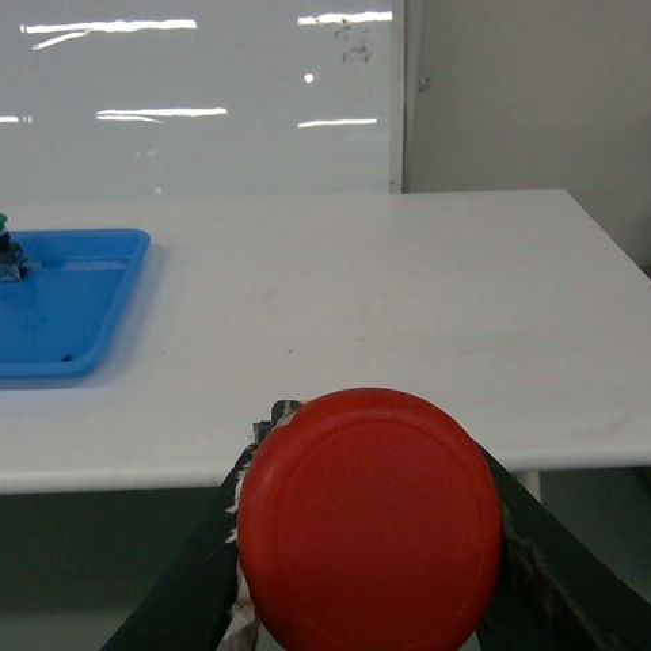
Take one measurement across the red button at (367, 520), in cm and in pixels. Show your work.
Actual span ≈ 3.3 cm
Edge pixels: (239, 520), (499, 520)
Apparent span = 499 - 239 = 260 px
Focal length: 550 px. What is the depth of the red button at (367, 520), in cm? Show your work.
Depth = focal length * actual span / apparent span = 550 * 3.3 / 260 = 7.0 cm
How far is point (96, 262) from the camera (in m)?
0.683
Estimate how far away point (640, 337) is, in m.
0.572
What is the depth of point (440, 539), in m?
0.068
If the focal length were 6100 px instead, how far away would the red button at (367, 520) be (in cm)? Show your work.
Depth = focal length * actual span / apparent span = 6100 * 3.3 / 260 = 77.4 cm
